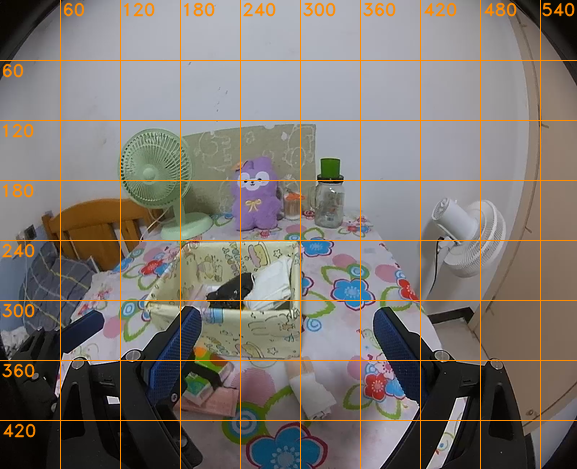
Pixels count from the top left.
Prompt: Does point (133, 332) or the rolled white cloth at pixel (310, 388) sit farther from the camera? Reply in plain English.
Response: Point (133, 332).

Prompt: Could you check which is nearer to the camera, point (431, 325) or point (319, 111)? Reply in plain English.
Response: Point (431, 325) sits closer.

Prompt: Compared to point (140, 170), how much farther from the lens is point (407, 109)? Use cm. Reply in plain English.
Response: 10.9 cm farther.

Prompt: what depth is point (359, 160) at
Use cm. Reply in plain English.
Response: The depth is 63.9 cm.

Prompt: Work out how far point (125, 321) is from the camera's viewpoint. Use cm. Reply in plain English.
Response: 31.9 cm from the camera.

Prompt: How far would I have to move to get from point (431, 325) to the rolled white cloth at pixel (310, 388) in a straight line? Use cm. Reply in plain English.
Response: Straight line: 22.5 cm.

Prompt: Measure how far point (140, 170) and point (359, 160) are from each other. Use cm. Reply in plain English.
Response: Approximately 62.6 cm.

